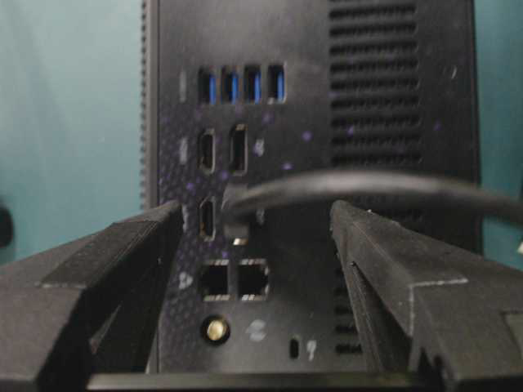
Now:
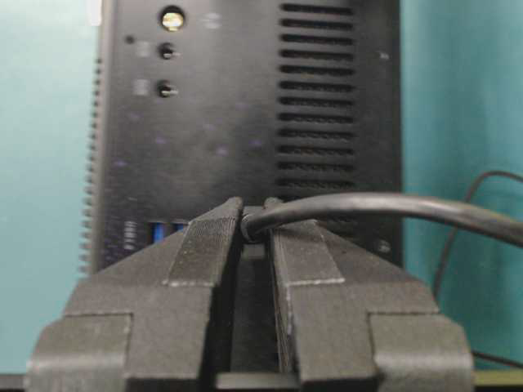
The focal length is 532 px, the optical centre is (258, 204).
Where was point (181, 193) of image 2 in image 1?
[230, 40]
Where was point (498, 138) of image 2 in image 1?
out of view
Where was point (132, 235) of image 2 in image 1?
[186, 87]
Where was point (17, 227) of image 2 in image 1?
[114, 148]
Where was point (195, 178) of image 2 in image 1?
[244, 24]
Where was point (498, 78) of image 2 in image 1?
out of view
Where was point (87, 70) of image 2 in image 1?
out of view
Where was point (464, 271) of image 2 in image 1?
out of view
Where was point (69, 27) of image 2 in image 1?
out of view
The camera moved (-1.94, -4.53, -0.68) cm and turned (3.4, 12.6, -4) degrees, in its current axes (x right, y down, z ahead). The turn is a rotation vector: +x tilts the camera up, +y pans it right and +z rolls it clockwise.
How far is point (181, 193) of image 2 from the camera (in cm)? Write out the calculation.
Same point in image 1: (230, 40)
Lens distortion: small
Without the rotation = (230, 40) rotated by (-3.4, -12.6, 4) degrees = (122, 63)
Shift in y = 63 - 193 = -130 px
Pixels from centre = 63 - 204 = -141 px
Depth = (focal length * move down - pixels from centre * move ahead) / shift = (532 * (-4.53) - (-141) * (-0.68)) / (-130) = (-2409.96 - 95.88) / (-130) = -2505.84 / (-130) = 19.3 cm
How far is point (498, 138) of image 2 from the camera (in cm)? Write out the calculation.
Same point in image 1: out of view, so can't triangulate
Depth ~ 40.1 cm
